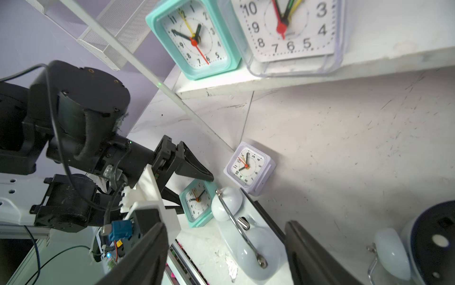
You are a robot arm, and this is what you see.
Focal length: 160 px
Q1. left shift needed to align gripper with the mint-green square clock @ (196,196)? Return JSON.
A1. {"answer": true}

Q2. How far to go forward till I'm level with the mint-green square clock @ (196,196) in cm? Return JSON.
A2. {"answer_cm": 14}

